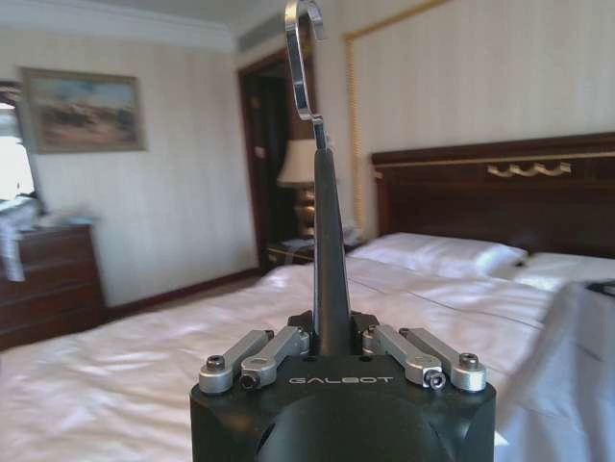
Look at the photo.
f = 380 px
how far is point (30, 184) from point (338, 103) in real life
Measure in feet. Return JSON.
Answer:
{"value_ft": 7.8}
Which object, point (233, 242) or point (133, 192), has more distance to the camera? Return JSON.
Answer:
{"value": "point (233, 242)"}
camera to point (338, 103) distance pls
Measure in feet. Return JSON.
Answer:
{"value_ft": 9.1}
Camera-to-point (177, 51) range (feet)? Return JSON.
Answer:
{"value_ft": 11.2}
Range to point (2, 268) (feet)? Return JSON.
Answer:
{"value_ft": 7.8}
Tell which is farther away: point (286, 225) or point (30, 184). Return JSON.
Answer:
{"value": "point (286, 225)"}
